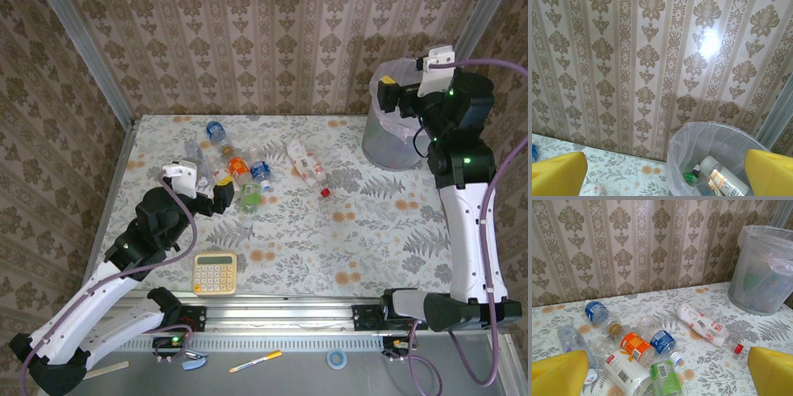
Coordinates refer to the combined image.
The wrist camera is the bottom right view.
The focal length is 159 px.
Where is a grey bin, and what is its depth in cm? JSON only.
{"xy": [762, 277], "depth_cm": 53.7}
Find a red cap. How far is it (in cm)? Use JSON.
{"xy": [738, 348], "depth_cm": 46.8}
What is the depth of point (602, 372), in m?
0.406
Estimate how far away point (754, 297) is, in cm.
59.5
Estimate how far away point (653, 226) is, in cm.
56.2
